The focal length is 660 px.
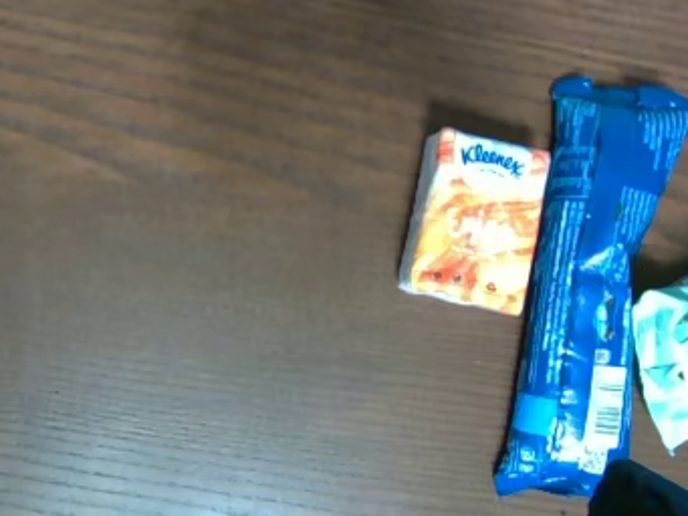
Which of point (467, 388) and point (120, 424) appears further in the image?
point (467, 388)

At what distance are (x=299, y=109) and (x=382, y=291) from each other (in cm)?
9.4

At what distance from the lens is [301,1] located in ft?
1.015

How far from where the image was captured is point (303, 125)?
1.011 feet

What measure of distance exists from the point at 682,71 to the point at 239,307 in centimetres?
24.8

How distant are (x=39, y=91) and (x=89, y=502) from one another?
7.47 inches

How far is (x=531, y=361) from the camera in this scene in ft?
1.004

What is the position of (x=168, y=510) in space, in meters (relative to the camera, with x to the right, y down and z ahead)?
(-0.081, 0.116, 0.293)

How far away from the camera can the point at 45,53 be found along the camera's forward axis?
28.8cm

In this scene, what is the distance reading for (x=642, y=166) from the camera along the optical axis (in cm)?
30.0

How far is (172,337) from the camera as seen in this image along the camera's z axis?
295mm

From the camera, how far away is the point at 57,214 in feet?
0.943

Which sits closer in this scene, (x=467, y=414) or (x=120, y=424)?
(x=120, y=424)

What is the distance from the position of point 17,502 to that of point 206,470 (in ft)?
0.285

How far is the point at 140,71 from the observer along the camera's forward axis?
29.5cm

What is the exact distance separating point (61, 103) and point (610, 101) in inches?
9.90

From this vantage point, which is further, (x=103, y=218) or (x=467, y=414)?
(x=467, y=414)

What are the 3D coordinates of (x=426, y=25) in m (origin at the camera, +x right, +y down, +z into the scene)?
(0.038, -0.112, 0.320)

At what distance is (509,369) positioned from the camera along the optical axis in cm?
32.2

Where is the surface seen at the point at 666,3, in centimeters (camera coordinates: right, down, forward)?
(15.9, -12.7, 34.2)

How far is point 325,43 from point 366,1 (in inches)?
1.12
